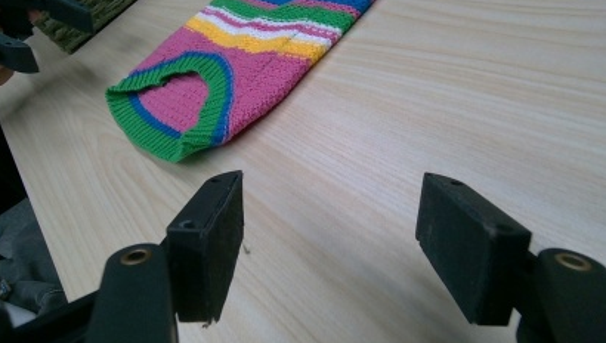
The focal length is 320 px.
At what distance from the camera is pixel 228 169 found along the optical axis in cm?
18.1

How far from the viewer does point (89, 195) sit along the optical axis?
21.7 cm

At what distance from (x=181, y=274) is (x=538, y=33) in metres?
0.18

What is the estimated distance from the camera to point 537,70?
5.59 inches

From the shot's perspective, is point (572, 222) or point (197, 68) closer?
point (572, 222)

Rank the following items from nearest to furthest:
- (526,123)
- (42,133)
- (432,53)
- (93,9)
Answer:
(526,123)
(432,53)
(42,133)
(93,9)

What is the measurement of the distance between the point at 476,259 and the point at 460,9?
165 millimetres

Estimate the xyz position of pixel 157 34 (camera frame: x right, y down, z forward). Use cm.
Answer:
(-14.9, -14.0, 32.5)

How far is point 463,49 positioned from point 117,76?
0.30 meters

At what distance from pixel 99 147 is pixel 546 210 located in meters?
0.28

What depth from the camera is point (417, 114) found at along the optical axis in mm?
153

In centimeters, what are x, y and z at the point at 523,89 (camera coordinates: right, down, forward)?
(9.6, -3.6, 13.9)

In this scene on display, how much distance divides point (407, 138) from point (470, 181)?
3.4 cm

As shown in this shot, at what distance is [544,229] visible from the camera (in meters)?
0.11

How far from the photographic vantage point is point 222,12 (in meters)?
0.27

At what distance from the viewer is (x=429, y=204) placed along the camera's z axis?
0.09m

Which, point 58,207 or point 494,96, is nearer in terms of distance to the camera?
point 494,96

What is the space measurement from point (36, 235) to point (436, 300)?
44.3 centimetres

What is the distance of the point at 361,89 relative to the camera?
0.578 feet

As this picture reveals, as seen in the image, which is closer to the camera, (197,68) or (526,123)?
(526,123)

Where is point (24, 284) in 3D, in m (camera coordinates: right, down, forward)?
(-0.277, 0.112, 0.315)

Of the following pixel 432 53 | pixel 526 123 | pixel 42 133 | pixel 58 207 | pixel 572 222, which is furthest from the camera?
pixel 42 133

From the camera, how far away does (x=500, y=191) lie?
120 millimetres
